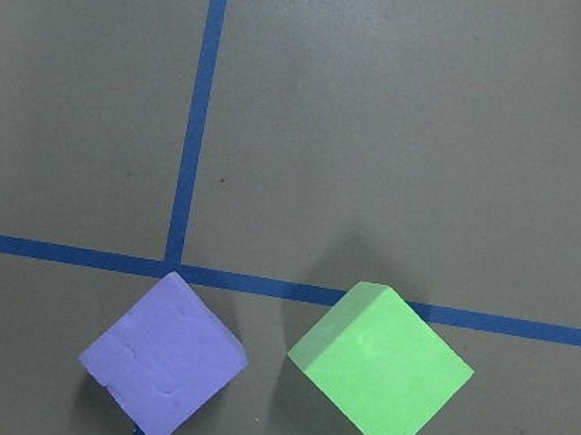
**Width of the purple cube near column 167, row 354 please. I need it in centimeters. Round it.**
Close to 6 centimetres.

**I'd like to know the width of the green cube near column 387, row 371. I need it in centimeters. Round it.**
About 8 centimetres.

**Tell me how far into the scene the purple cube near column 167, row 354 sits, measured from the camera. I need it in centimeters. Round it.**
32 centimetres, roughly.

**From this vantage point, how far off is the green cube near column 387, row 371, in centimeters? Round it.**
Looks like 32 centimetres.

